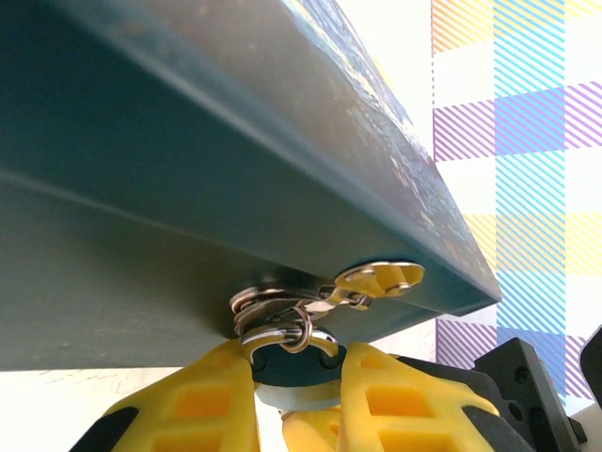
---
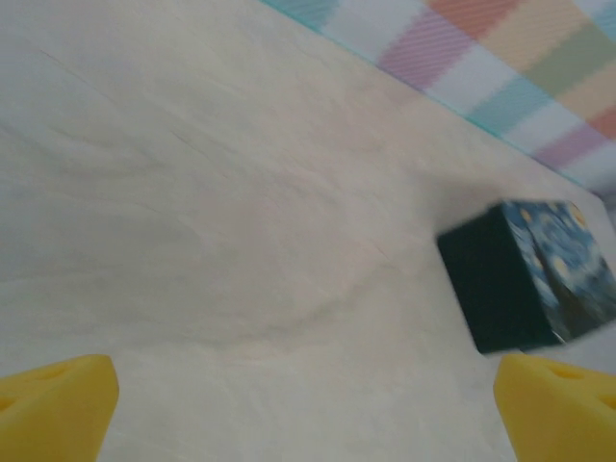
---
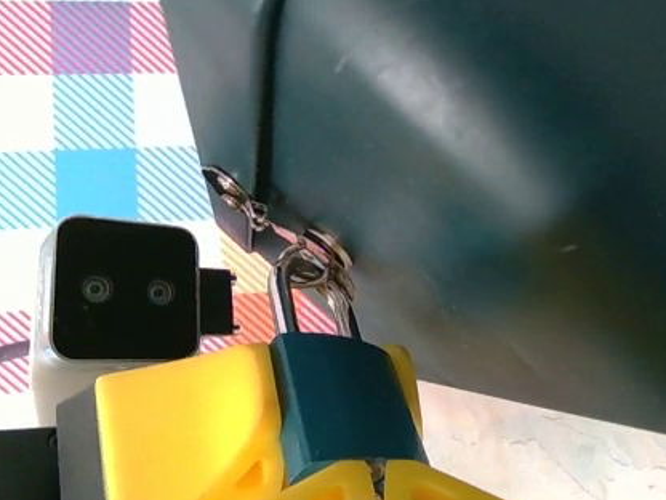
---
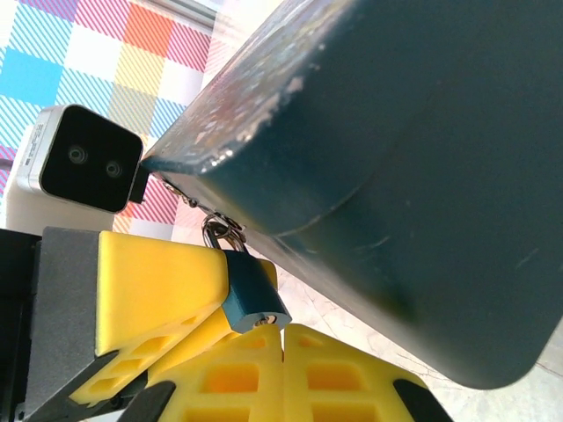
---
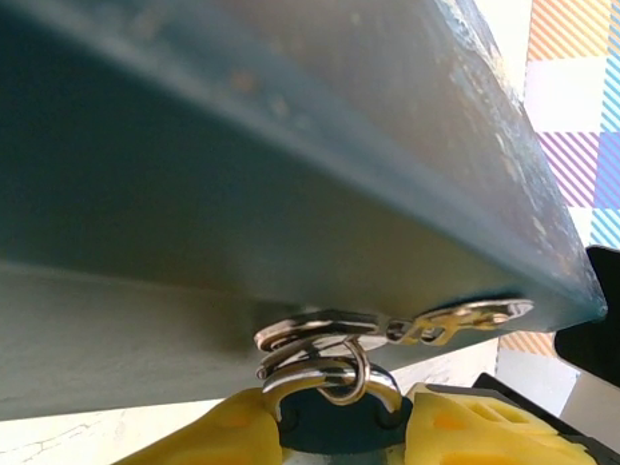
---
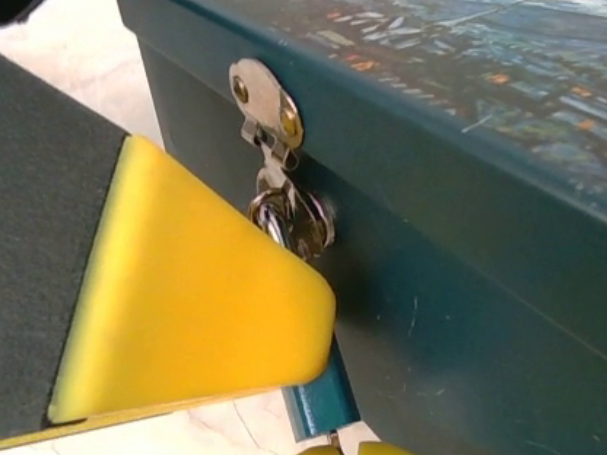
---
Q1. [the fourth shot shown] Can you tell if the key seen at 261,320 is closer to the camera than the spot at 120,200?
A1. Yes

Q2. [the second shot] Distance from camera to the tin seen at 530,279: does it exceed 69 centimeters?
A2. No

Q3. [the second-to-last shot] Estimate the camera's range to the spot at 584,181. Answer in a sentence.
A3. The spot at 584,181 sits about 58.5 centimeters away.

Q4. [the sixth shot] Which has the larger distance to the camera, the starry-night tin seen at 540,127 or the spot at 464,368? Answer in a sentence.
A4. The spot at 464,368 is further away.

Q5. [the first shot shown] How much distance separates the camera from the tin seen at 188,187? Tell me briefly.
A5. 4.4 centimeters.

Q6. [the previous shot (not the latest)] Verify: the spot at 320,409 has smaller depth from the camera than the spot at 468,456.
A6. No

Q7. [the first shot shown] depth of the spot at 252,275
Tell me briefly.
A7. Roughly 8.0 centimeters from the viewpoint.

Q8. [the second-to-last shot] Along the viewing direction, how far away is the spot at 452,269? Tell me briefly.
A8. Somewhere near 7.0 centimeters.

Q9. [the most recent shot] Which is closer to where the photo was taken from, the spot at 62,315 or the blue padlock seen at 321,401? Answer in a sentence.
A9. The spot at 62,315 is the nearer one.

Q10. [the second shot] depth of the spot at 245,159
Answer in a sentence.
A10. The depth is 29.5 centimeters.

